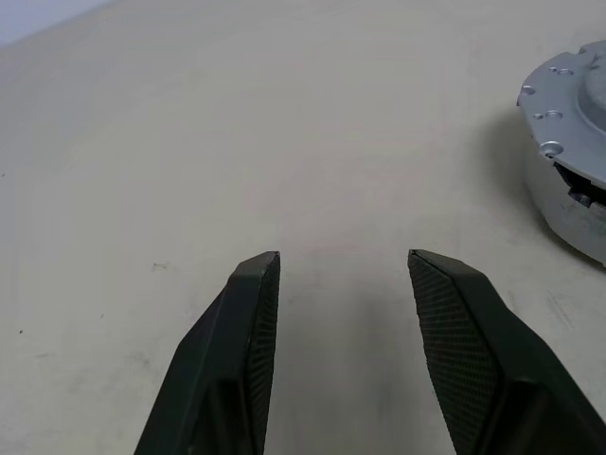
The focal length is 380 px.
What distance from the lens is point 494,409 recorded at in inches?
2.42

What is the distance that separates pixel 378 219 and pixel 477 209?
0.123 ft

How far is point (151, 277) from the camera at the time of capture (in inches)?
6.15

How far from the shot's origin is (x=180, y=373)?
0.06 m

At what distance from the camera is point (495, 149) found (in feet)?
0.52

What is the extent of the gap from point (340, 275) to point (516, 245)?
63mm

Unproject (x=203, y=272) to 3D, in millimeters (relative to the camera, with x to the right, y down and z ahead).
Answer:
(-41, 18, 152)

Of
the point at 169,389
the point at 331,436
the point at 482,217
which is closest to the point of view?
the point at 169,389

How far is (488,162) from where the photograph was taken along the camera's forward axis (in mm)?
155

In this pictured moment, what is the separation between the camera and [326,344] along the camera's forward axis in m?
0.11

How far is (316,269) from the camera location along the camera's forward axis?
5.34 inches

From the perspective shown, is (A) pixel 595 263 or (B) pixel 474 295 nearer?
(B) pixel 474 295

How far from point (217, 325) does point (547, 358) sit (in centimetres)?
5.6

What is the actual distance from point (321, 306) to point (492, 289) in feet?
0.20

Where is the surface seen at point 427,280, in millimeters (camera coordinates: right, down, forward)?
(30, 12, 89)

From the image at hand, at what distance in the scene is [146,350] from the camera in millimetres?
134

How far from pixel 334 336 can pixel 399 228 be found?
0.166 feet

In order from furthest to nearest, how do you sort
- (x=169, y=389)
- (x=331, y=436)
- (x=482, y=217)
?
(x=482, y=217) > (x=331, y=436) > (x=169, y=389)

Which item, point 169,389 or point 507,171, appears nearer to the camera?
point 169,389

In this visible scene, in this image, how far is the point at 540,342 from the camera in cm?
6.3

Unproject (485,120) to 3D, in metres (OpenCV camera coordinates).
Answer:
(0.083, -0.050, 0.170)

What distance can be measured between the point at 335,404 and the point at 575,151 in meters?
0.10

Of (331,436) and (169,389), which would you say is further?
(331,436)
